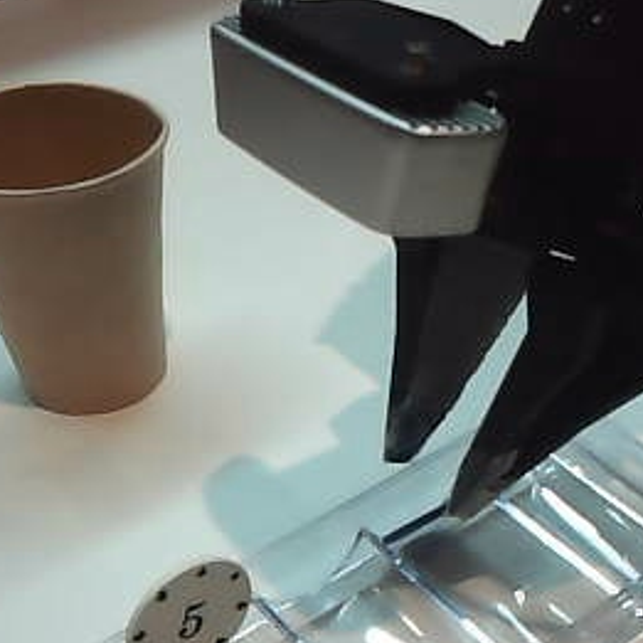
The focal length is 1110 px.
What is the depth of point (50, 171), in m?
0.387
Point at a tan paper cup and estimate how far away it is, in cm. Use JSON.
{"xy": [16, 200], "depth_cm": 32.3}
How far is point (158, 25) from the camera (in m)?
0.637
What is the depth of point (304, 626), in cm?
31.9
